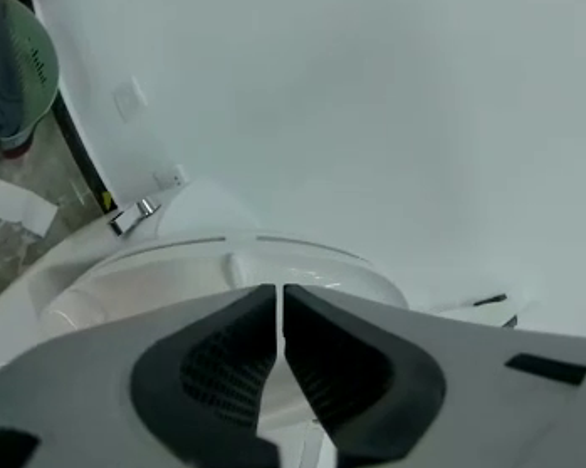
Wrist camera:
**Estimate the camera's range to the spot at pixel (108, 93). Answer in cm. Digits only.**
51.6

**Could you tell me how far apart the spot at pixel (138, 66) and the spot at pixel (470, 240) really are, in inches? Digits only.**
36.6

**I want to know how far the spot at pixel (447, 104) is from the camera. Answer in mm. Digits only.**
408

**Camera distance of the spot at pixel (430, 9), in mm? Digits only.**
310

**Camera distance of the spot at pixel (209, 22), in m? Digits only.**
0.387

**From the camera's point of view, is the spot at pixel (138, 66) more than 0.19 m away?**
yes

